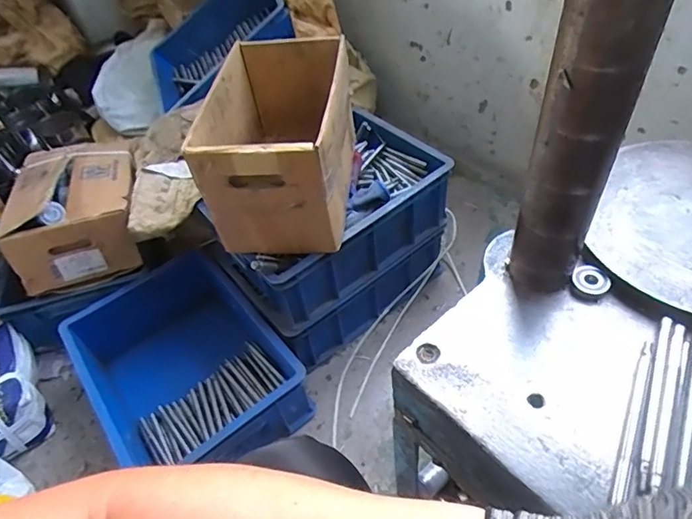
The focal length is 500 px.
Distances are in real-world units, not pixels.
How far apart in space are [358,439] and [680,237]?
23.43 inches

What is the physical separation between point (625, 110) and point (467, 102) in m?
0.929

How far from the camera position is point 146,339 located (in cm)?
103.6

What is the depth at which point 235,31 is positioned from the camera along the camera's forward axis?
132.6 centimetres

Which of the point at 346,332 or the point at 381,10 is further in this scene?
the point at 381,10

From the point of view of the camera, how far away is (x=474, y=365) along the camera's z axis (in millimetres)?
456

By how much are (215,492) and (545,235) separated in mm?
341

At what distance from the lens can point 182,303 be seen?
1.029 metres

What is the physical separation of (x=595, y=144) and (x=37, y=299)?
3.262ft

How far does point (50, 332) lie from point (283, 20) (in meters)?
0.824

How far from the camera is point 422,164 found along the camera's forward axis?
968 millimetres

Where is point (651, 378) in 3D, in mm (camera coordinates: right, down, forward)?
(261, 101, 418)

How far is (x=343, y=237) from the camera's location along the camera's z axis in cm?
80.6

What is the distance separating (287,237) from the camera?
0.778m

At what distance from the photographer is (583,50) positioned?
32.5 cm

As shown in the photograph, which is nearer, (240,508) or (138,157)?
(240,508)

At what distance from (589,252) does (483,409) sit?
0.201 metres

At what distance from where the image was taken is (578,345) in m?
0.458

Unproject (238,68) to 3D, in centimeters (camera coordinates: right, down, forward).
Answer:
(-17.9, -32.0, 83.6)

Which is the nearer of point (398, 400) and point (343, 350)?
point (398, 400)

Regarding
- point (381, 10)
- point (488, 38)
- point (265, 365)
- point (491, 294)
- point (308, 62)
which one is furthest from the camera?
point (381, 10)

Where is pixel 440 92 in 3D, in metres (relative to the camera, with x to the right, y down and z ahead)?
(0.248, -0.439, 1.299)

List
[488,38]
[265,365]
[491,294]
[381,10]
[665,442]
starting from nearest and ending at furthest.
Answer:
[665,442] → [491,294] → [265,365] → [488,38] → [381,10]
